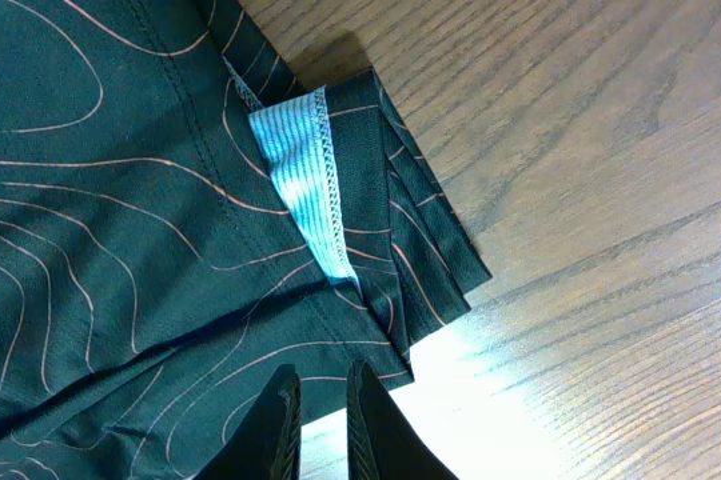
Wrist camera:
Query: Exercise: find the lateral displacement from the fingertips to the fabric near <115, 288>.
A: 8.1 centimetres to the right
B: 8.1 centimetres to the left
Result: B: 8.1 centimetres to the left
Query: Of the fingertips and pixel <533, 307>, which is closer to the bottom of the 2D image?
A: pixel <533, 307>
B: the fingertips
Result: B: the fingertips
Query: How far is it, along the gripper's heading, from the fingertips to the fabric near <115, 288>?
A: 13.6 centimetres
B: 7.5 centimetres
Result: B: 7.5 centimetres
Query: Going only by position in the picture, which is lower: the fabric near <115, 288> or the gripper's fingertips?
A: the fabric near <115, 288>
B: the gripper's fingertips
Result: B: the gripper's fingertips
